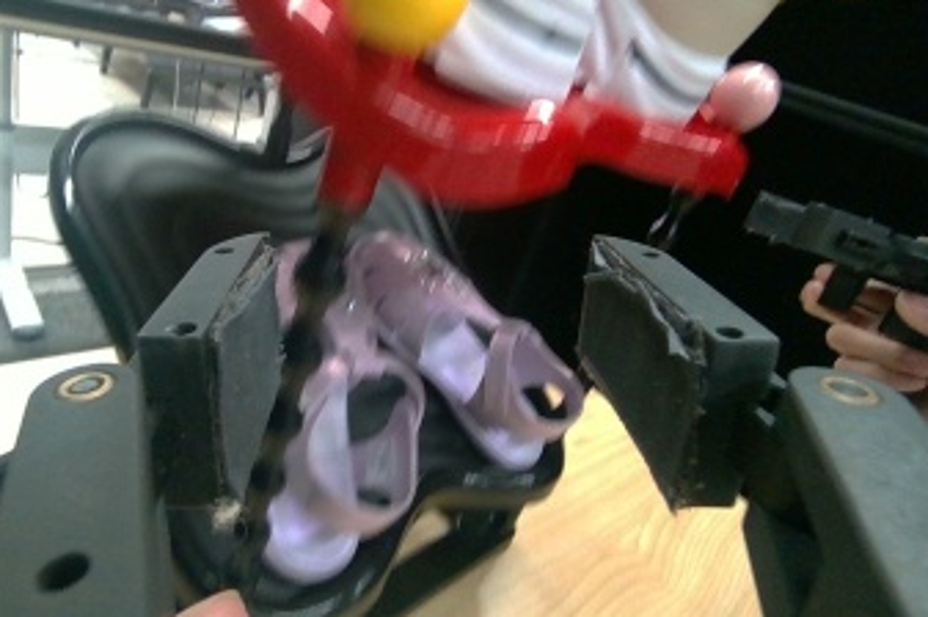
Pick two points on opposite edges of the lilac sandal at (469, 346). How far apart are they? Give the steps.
Actual span ≈ 16.2 cm
Edge pixels: (371, 237), (551, 438)
Span in pixels = √((551 - 371)² + (438 - 237)²) = 270 px
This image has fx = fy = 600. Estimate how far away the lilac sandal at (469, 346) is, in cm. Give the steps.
Distance from the camera = focal length · actual span / span in pixels = 600 · 16.2 / 270 = 36.0 cm
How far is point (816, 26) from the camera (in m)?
1.09
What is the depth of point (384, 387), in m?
0.31
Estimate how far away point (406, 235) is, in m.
0.45
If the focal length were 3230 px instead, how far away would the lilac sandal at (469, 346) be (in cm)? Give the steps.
Distance from the camera = focal length · actual span / span in pixels = 3230 · 16.2 / 270 = 193.8 cm
